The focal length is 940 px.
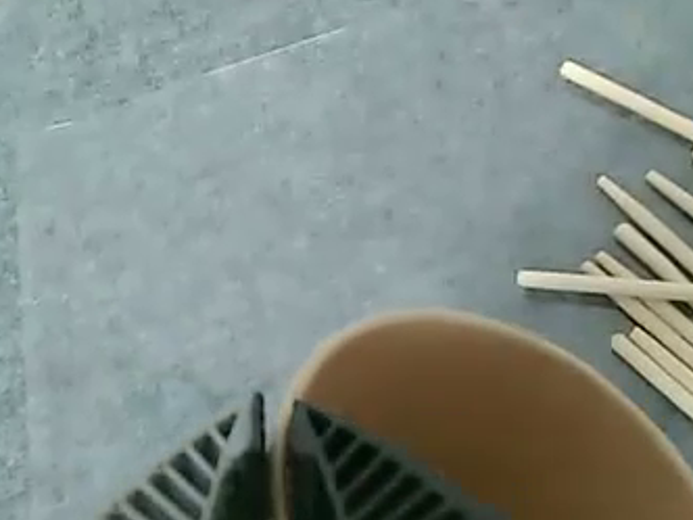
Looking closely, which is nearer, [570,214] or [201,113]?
[570,214]

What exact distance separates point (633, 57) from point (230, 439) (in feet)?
0.864

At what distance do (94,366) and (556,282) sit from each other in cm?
17.3

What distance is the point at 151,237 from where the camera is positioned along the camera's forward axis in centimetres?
36.7

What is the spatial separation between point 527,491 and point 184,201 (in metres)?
0.218

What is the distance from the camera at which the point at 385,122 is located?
356mm

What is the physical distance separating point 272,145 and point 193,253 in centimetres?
5.2

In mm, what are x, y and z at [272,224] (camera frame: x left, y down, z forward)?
(28, -13, 355)

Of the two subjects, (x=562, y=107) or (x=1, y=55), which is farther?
(x=1, y=55)

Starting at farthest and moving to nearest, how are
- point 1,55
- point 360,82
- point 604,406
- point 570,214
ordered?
point 1,55
point 360,82
point 570,214
point 604,406

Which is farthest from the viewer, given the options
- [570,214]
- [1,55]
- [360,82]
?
[1,55]

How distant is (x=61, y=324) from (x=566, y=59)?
8.47 inches

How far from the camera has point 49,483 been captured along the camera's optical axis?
345 mm

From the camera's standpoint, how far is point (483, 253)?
0.329 meters

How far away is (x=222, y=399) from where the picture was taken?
337mm

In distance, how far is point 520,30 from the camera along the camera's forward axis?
1.159 ft

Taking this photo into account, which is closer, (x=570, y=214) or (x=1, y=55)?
(x=570, y=214)

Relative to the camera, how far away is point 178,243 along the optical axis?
0.363m

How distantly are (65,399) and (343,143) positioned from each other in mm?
143

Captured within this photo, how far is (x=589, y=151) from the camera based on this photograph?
33.1cm

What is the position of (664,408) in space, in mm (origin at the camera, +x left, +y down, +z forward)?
(-100, 47, 298)

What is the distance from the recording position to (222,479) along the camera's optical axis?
0.112m

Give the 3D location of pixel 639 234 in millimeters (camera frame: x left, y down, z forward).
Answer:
(-98, -8, 317)
